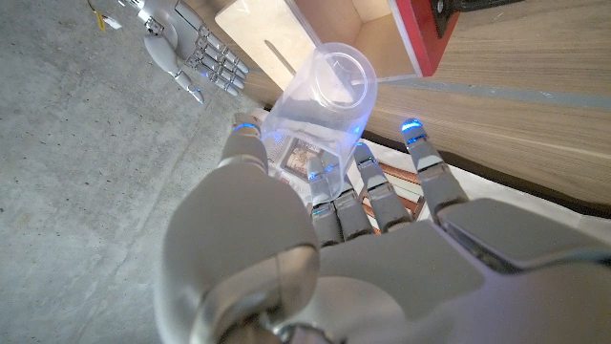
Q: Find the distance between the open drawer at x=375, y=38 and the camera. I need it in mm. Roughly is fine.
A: 246
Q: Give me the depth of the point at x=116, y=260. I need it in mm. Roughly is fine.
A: 871
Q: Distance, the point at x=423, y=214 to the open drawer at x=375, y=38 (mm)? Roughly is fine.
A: 347
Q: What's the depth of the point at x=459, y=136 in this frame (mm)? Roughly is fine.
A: 398
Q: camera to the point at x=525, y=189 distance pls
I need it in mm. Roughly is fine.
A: 417
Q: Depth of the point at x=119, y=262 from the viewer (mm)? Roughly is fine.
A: 881
